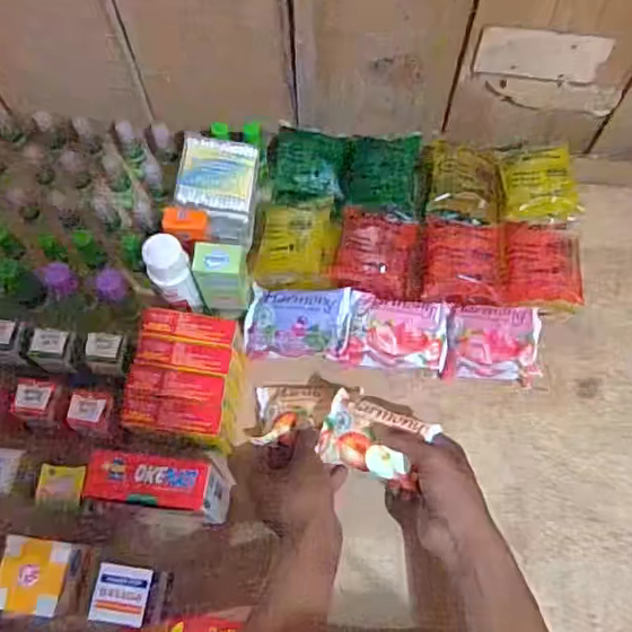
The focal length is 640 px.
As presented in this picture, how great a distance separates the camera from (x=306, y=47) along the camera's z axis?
2.326 ft

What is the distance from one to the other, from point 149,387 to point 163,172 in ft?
0.97

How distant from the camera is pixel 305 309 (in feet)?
2.05

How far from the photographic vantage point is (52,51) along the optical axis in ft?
2.45

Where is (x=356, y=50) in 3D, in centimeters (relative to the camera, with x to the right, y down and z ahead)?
(4.4, -29.4, 70.3)

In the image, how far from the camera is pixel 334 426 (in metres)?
0.58

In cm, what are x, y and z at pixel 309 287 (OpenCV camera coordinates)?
(-0.6, -2.9, 64.2)

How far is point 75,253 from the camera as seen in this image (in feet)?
2.15

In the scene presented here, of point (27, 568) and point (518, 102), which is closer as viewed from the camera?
point (27, 568)

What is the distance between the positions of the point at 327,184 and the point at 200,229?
0.14 meters

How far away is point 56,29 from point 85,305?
335 mm

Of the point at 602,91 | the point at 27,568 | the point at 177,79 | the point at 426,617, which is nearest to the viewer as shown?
the point at 27,568

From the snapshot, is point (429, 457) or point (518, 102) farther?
point (518, 102)

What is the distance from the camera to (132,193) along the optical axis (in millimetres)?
705

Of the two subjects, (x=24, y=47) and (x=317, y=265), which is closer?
(x=317, y=265)

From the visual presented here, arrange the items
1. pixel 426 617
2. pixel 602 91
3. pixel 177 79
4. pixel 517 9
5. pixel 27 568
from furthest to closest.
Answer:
pixel 177 79, pixel 602 91, pixel 517 9, pixel 426 617, pixel 27 568

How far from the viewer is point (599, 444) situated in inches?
24.43

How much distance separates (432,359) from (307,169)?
238 millimetres

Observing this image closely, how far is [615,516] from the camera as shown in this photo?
1.969 feet

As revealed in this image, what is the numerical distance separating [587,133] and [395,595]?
0.54 meters

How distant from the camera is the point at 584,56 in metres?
0.65

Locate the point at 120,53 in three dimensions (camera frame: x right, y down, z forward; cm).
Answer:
(-22.8, -30.5, 73.9)

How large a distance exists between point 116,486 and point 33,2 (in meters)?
0.53
